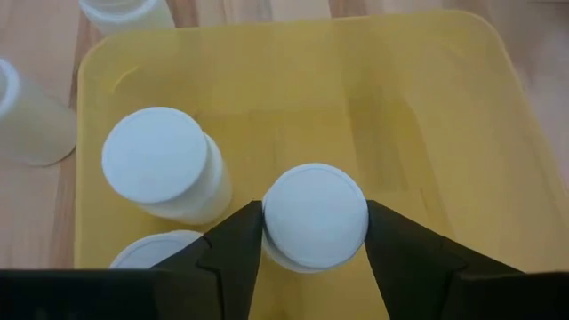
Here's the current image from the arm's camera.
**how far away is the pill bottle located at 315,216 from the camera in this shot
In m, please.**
Approximately 0.097 m.

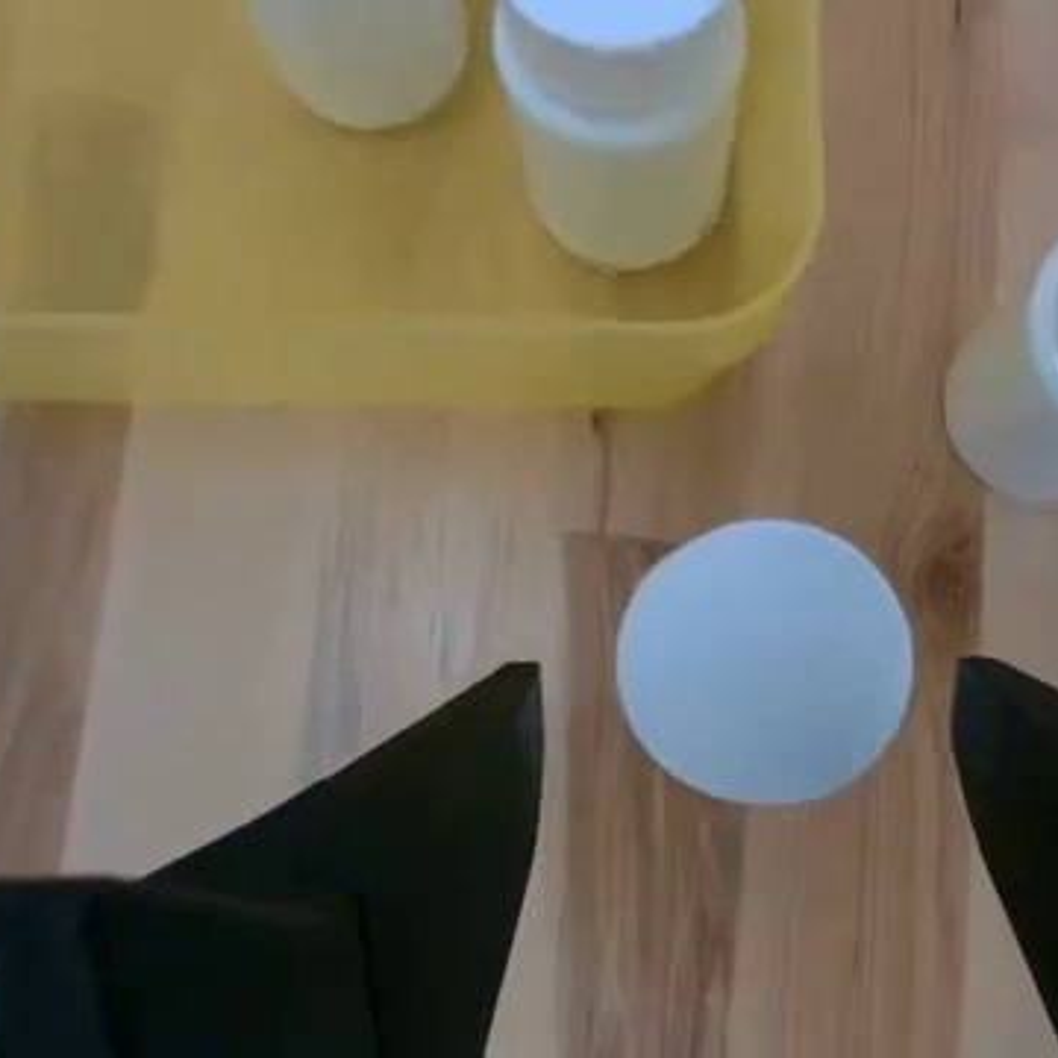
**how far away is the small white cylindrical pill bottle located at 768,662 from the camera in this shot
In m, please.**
Approximately 0.117 m.

